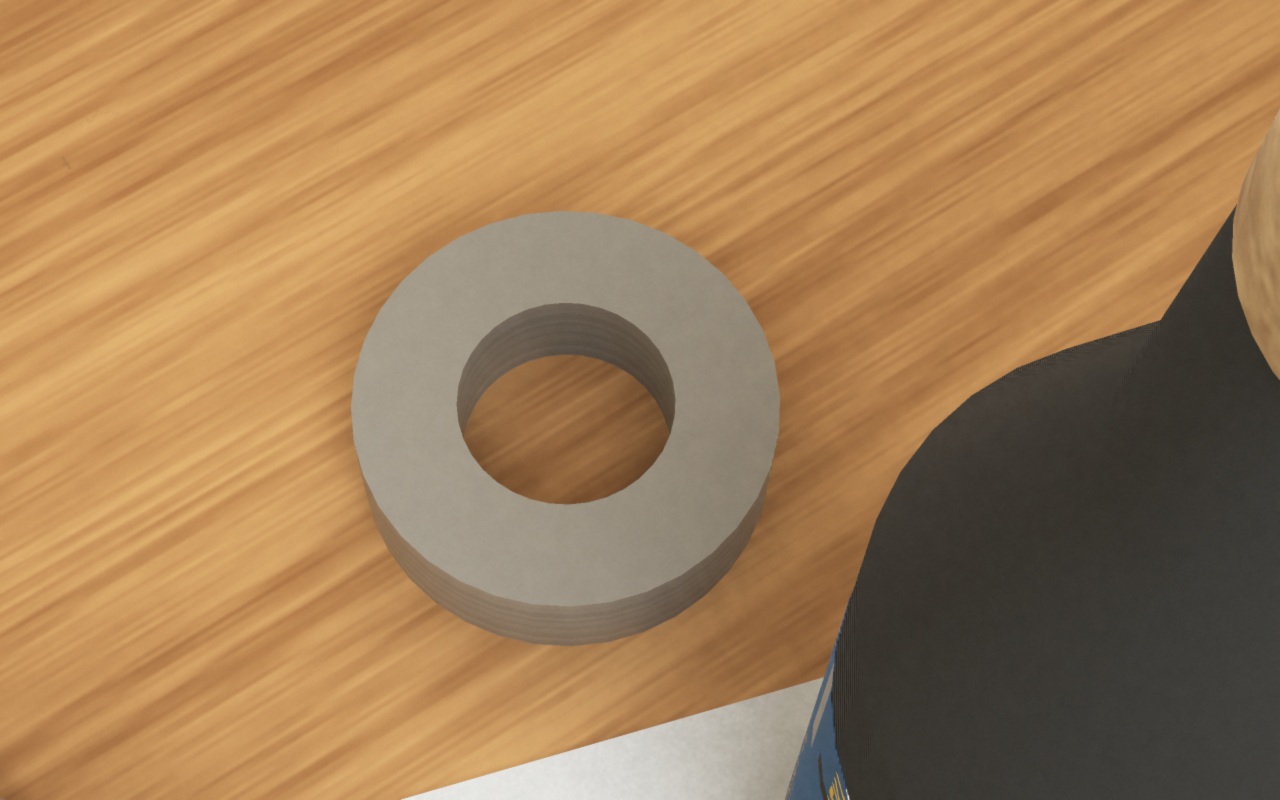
<question>Guess how far the spot at (x=1034, y=413) is from the lens. (Unit: m) Just the number.</question>
<answer>0.200</answer>
<question>How far off is the spot at (x=886, y=57) from whoever took this picture (m)? Just the number.</question>
<answer>0.402</answer>
<question>If you stretched a string from the spot at (x=383, y=215) straight to the spot at (x=524, y=262), how long would it be (m)? Just the number.</question>
<answer>0.035</answer>
<question>How far back from the lens is the spot at (x=524, y=262) (m)? Just the number.</question>
<answer>0.365</answer>
<question>Say how far the spot at (x=886, y=57) is from the spot at (x=1034, y=413). (Unit: m) Just the number.</question>
<answer>0.211</answer>
<question>How far away does the spot at (x=295, y=271) sit from the point where this was shot (m)? Just the number.</question>
<answer>0.384</answer>
<question>So how far away from us is the spot at (x=145, y=274) in this picture (m)? Just the number.</question>
<answer>0.384</answer>
<question>i need the depth for the spot at (x=383, y=215)
(Unit: m) Just the number.</question>
<answer>0.389</answer>
